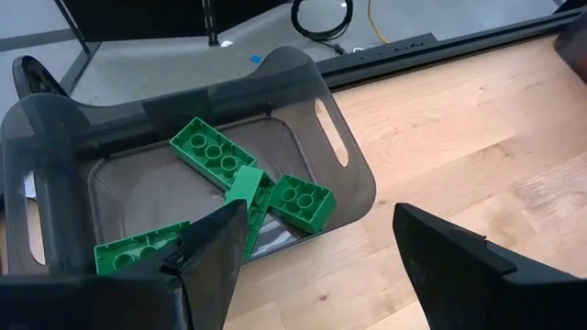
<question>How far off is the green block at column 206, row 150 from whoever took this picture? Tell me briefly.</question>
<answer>About 237 millimetres from the camera.</answer>
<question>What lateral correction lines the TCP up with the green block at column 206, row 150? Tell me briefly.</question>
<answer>82 millimetres to the left.</answer>
